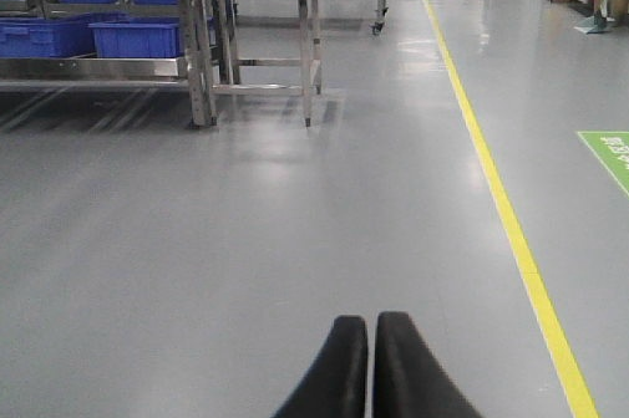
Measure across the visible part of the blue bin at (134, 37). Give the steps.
True size ~ 34.8 cm
Opposite edges: (95, 37), (179, 37)
Size in the image = 179 - 95 = 84 px
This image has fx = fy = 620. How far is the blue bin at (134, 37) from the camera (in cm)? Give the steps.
Depth = focal length * true size / size in the image = 620 * 34.8 / 84 = 256.9 cm
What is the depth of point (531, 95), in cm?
346.6
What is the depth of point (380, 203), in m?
2.238
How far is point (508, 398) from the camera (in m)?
1.376
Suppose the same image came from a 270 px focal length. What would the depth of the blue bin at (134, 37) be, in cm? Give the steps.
Depth = focal length * true size / size in the image = 270 * 34.8 / 84 = 111.9 cm
